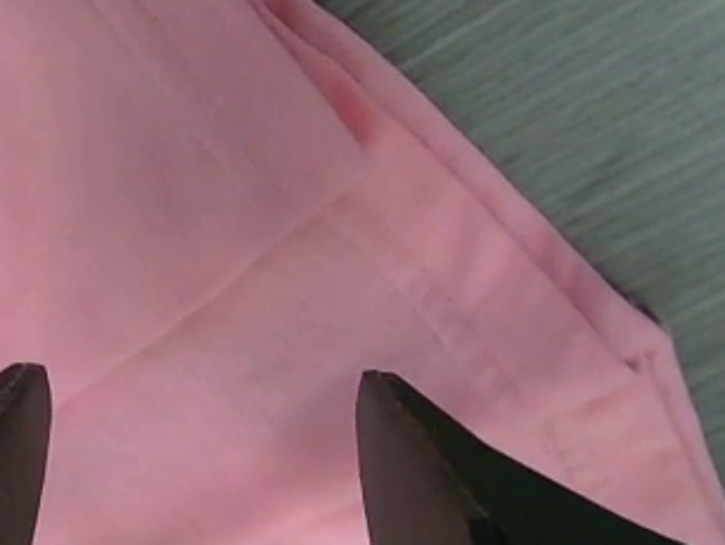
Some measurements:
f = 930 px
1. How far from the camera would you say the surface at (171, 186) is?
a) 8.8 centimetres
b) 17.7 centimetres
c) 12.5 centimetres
b
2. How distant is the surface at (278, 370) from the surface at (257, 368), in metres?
0.004 metres
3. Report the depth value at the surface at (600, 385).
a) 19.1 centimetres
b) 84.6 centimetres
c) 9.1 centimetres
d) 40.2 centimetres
a
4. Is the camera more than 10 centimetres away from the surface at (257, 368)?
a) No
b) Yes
b
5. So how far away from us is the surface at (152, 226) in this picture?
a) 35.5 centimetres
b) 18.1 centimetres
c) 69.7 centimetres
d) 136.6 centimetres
b
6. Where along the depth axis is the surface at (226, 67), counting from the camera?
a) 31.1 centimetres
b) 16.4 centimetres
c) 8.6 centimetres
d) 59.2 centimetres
b
